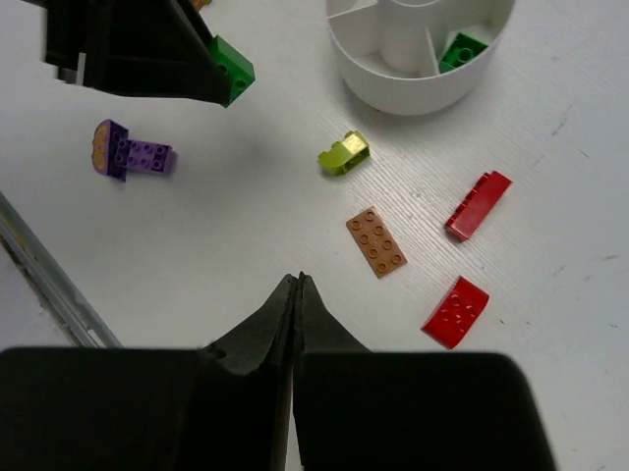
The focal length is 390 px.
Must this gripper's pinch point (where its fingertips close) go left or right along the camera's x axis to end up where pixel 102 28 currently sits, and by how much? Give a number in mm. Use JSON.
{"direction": "left", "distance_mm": 99}

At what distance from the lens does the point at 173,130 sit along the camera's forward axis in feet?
1.425

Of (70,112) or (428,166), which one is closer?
(428,166)

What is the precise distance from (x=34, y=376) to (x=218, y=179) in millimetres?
402

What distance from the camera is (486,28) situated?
352mm

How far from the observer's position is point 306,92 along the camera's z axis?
16.10 inches

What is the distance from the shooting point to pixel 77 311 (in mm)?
436

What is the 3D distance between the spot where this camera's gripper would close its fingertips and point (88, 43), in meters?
0.165

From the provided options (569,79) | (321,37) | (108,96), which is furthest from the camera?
(108,96)

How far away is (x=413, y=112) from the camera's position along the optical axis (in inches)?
13.84

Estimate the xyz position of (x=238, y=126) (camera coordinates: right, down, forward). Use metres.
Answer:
(-0.084, -0.126, 0.420)

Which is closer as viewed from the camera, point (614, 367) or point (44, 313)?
point (614, 367)

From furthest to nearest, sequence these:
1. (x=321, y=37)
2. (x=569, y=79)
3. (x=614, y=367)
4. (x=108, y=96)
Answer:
(x=108, y=96)
(x=321, y=37)
(x=569, y=79)
(x=614, y=367)

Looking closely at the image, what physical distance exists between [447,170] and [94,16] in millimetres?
305

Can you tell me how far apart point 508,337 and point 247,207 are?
0.284 m

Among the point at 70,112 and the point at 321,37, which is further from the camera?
the point at 70,112

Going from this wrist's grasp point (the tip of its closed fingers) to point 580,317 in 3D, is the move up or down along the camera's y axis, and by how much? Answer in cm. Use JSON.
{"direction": "down", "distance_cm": 5.1}

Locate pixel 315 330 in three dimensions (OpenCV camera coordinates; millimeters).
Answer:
(0, 21, 90)

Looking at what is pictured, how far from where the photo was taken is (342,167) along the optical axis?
1.207ft

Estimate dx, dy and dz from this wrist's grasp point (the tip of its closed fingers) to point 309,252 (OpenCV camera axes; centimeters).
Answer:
(0.0, -0.5, 24.2)

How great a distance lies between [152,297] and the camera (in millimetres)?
418

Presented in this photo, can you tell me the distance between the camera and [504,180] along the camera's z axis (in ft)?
1.093

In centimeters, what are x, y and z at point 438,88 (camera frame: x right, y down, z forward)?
(10.0, -12.3, 30.7)

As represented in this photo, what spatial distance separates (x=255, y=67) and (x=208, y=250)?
208 mm

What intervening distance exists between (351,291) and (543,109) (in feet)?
0.830

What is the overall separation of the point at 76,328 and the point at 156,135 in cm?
23.8

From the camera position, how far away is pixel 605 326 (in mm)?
335
